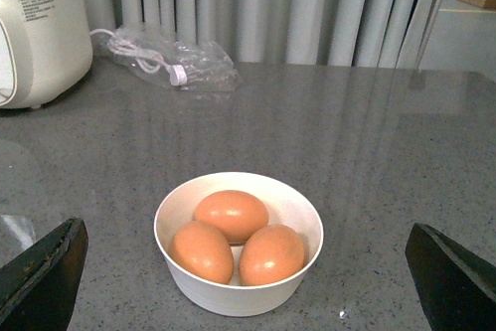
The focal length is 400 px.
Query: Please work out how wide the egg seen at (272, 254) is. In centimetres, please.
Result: 4.6
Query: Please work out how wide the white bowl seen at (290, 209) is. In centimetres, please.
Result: 11.5
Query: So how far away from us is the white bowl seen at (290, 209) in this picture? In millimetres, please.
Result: 310
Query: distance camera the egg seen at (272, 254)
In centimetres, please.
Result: 25.5
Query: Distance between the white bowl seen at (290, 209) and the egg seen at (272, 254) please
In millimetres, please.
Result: 63
